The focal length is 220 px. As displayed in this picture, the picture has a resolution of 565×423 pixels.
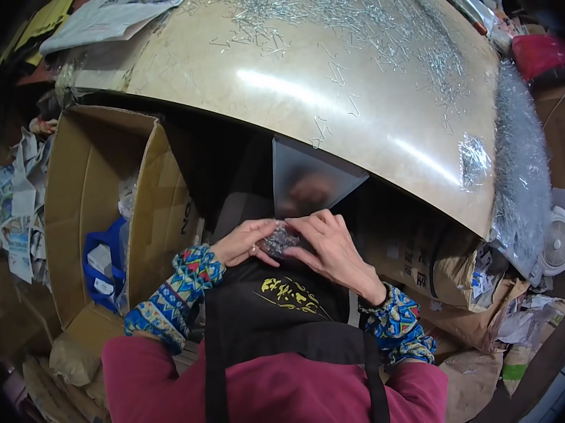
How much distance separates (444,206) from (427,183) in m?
0.063

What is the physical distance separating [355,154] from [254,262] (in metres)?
0.300

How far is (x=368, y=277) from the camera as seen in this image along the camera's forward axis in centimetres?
29.7

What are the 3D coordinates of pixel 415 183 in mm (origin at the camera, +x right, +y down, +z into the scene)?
(212, -47, 298)

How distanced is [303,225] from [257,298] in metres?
0.153

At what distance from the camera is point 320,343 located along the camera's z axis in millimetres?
242

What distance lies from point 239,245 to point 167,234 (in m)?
0.233

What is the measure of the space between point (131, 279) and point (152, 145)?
0.246 meters

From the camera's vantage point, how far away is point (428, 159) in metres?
0.295

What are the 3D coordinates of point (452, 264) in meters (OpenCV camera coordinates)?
(0.493, 0.152, 0.476)

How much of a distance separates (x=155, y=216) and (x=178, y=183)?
108 millimetres

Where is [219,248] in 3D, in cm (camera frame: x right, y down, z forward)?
(-10.8, 6.4, 36.2)

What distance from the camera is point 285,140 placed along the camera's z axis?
288 mm

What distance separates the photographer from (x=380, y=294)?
0.977 ft

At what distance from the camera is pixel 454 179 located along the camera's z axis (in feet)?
1.001

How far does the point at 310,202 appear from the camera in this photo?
39.4cm

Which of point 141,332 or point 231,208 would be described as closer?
point 141,332

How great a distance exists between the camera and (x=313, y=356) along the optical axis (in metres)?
0.226

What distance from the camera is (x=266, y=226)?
1.203ft
